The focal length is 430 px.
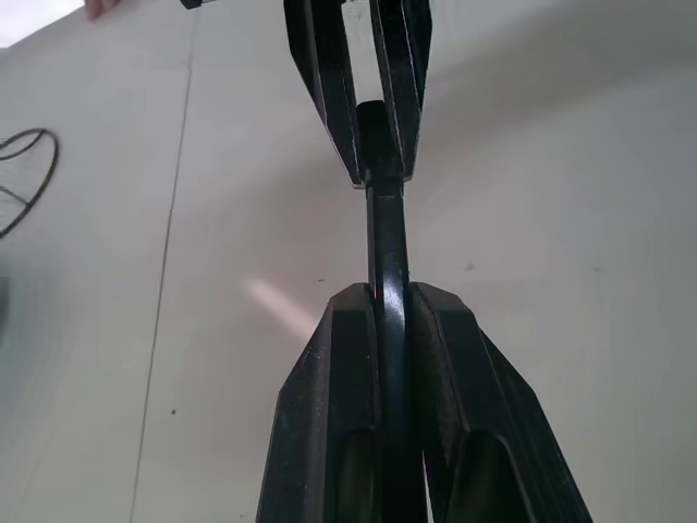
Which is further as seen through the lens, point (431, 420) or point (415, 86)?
point (415, 86)

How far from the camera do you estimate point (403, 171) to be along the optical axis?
109mm

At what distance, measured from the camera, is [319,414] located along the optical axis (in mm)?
61

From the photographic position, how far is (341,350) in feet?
0.23

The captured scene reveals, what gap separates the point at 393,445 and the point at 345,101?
8.1 cm

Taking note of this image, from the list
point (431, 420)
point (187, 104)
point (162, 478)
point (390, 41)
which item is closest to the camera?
point (431, 420)

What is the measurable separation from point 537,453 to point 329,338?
35mm

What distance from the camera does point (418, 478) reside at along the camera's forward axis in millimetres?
73

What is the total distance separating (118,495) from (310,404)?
228 millimetres

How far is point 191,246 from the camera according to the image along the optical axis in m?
0.30

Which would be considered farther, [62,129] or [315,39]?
[62,129]

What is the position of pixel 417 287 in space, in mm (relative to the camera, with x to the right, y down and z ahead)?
(15, 5, 91)

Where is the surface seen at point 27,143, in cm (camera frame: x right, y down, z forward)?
(-35.9, -13.4, 47.7)

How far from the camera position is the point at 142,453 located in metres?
0.23

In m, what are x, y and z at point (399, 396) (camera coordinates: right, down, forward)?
(0.009, 0.025, 0.079)

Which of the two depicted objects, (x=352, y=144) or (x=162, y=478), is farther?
(x=162, y=478)

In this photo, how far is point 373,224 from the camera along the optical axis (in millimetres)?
102

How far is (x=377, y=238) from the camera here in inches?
3.92

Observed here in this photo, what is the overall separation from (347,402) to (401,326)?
0.099 feet

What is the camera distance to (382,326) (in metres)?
0.09

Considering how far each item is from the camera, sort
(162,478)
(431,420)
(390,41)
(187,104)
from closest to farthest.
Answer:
(431,420) → (390,41) → (162,478) → (187,104)
